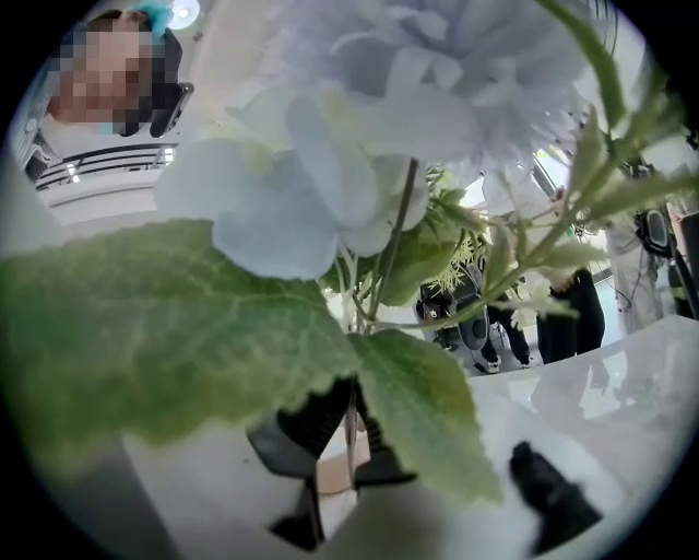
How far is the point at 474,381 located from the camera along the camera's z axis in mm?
402
